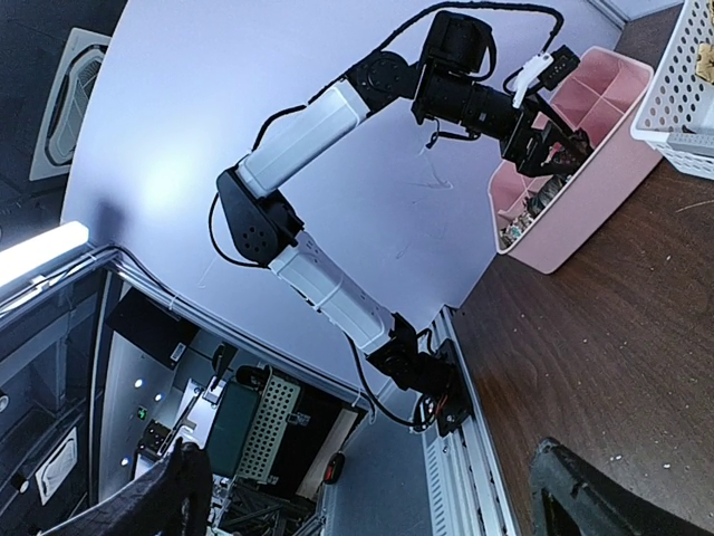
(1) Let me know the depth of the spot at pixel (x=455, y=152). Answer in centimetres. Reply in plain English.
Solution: Estimated at 68.4 centimeters.
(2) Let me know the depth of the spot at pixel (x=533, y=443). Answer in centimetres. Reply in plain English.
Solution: Estimated at 34.7 centimeters.
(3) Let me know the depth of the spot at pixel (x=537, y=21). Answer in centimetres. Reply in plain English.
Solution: Estimated at 58.4 centimeters.
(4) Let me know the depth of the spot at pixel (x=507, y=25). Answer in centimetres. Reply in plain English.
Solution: Estimated at 59.3 centimeters.
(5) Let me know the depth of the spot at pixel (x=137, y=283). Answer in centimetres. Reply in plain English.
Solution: Estimated at 78.5 centimeters.
